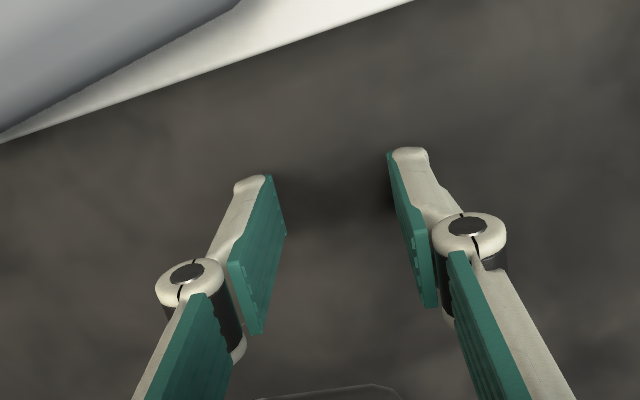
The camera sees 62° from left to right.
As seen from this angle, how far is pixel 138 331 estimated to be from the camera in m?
0.219

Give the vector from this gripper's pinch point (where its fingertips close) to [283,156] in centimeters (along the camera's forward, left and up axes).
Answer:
(1.2, 1.7, 2.1)

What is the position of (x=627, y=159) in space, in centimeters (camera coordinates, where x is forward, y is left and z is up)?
(18.1, -10.5, 1.4)

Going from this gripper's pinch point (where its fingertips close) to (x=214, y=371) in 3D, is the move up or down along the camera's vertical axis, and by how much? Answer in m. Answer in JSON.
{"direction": "down", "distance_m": 0.033}

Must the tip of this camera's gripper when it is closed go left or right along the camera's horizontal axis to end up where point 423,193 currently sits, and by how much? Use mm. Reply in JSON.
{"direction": "right", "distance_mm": 24}

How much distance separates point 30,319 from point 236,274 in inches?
5.14

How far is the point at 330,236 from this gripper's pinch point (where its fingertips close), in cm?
2.6

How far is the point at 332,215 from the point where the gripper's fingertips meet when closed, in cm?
2.1

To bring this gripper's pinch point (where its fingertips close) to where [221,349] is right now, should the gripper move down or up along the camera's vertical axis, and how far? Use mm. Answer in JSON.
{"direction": "down", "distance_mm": 30}

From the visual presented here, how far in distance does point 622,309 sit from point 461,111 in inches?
4.17

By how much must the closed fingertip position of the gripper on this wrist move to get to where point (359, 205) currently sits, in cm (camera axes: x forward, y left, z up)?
(1.9, -0.9, 0.3)

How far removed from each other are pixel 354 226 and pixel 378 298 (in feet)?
0.110

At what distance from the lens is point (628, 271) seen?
20.0 centimetres

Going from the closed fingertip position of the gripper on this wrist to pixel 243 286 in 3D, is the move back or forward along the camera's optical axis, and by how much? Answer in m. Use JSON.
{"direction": "back", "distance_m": 0.035}

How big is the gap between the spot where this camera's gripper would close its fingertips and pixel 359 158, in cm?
2.4

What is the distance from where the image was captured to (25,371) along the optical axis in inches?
9.08

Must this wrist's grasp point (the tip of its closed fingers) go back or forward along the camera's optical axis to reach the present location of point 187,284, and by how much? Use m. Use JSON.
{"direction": "back", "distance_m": 0.045}

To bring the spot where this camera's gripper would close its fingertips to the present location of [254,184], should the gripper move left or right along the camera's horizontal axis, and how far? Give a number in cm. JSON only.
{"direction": "left", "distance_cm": 2.6}

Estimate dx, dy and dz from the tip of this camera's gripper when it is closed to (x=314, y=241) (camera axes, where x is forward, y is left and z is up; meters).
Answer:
(0.026, 0.007, -0.010)

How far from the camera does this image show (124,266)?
0.675 feet
